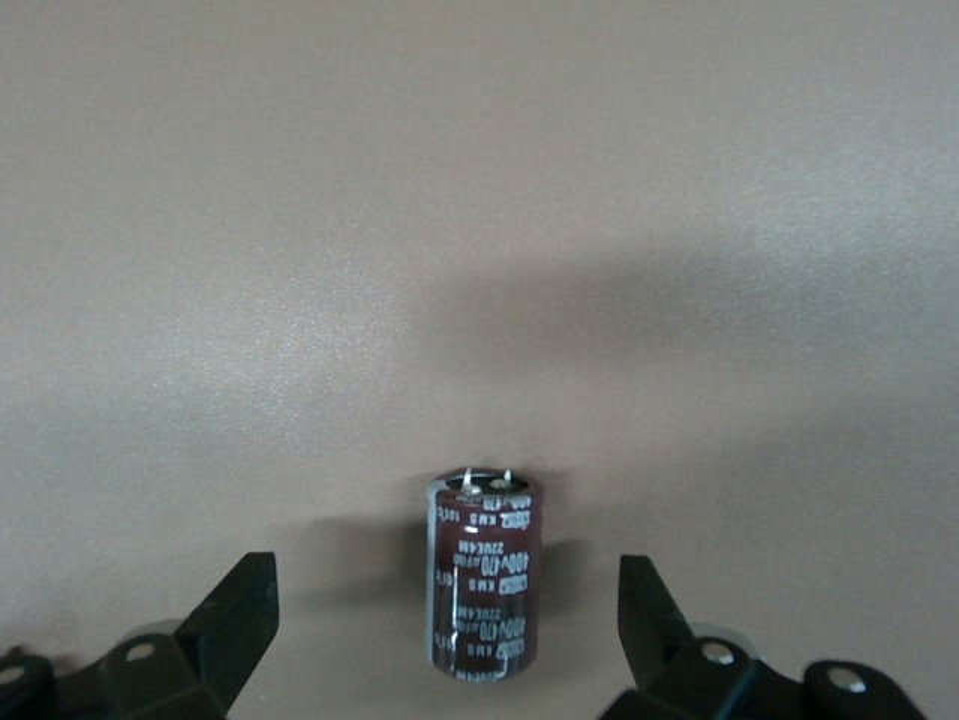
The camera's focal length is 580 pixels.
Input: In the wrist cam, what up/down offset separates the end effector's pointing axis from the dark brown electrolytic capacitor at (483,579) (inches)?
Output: 0.5 inches up
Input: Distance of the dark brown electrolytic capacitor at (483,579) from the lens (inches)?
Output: 5.5 inches
